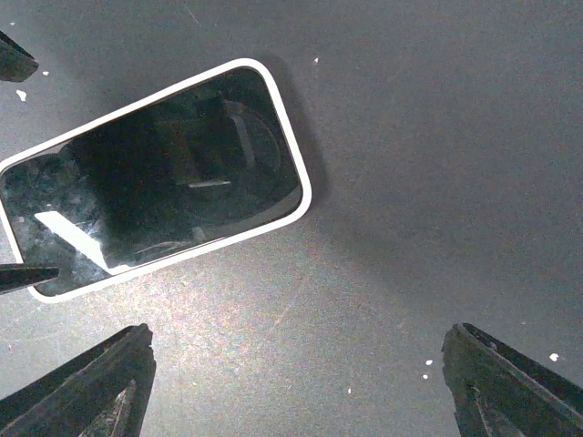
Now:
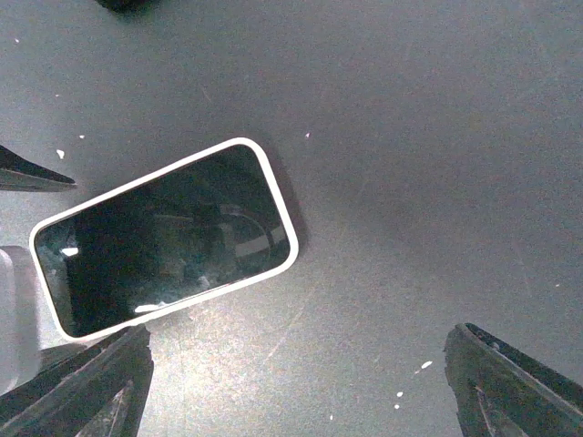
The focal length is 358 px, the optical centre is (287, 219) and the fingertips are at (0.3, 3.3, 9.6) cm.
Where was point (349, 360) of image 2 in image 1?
[370, 325]
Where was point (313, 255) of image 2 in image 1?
[326, 209]
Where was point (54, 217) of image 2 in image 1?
[19, 155]
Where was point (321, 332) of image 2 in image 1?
[335, 296]
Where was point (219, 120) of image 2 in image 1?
[211, 43]
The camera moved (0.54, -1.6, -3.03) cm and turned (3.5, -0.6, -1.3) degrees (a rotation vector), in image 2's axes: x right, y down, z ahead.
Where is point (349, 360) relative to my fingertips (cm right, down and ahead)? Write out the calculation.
Same point in image 1: (370, 325)
Lens distortion: small
Without the rotation = (370, 325) rotated by (-3.5, 0.6, 1.3) degrees = (373, 352)
Parallax in x = 373 − 349 = 24 px
Pixels from centre = 373 − 287 = 86 px
Depth = (focal length × move right − pixels from centre × move ahead) / parallax = (358 × 0.54 − 86 × (-3.03)) / 24 = (193.32 − (-260.58)) / 24 = 453.9 / 24 = 18.9 cm
Right of the camera = (x − centre x) × depth / focal length = (349 − 287) × 18.9 / 358 = 3.3 cm
Down from the camera = (y − centre y) × depth / focal length = (360 − 219) × 18.9 / 358 = 7.4 cm
From the fingertips = (right, down, depth) − fingertips = (3.3, 7.4, 18.9) − (0.3, 3.3, 9.6) = (3.0, 4.1, 9.3) cm
Between the fingers? no
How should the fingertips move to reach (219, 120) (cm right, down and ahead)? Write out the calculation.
Same point in image 1: (211, 43)
Lens distortion: small
Without the rotation = (211, 43) rotated by (-3.5, 0.6, 1.3) degrees = (221, 68)
Parallax in y = 68 − 120 = -52 px
Pixels from centre = 68 − 219 = -151 px
Depth = (focal length × move down − pixels from centre × move ahead) / parallax = (358 × (-1.6) − (-151) × (-3.03)) / (-52) = (-572.8 − 457.53) / (-52) = -1030.33 / (-52) = 19.8 cm
Right of the camera = (x − centre x) × depth / focal length = (219 − 287) × 19.8 / 358 = -3.8 cm
Down from the camera = (y − centre y) × depth / focal length = (120 − 219) × 19.8 / 358 = -5.5 cm
From the fingertips = (right, down, depth) − fingertips = (-3.8, -5.5, 19.8) − (0.3, 3.3, 9.6) = (-4.1, -8.8, 10.2) cm
Between the fingers? no
